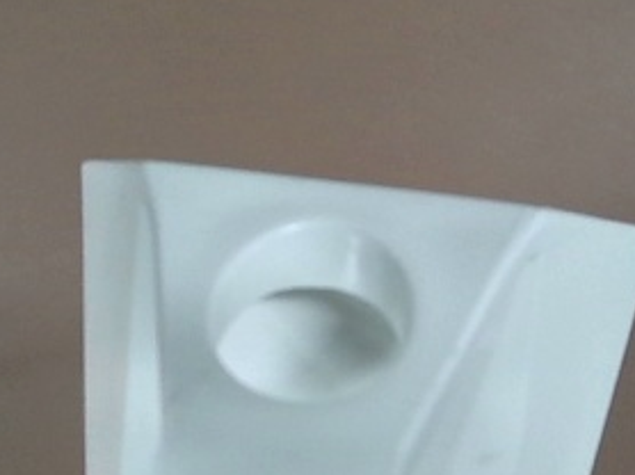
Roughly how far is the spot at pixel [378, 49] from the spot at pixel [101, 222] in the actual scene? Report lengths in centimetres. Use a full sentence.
The actual distance between the spot at pixel [378, 49] and the spot at pixel [101, 222] is close to 43.0 centimetres.

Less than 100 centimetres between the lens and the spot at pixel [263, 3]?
Yes

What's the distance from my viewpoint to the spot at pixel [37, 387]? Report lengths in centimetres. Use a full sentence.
The camera is separated from the spot at pixel [37, 387] by 52.0 centimetres.

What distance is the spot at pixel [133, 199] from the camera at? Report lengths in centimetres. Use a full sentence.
The spot at pixel [133, 199] is at a depth of 11.0 centimetres.

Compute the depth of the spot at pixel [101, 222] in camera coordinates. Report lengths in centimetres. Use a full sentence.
The spot at pixel [101, 222] sits 11.4 centimetres from the camera.

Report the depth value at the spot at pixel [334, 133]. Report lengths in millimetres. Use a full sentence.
Seen from the camera, the spot at pixel [334, 133] lies at a depth of 525 millimetres.

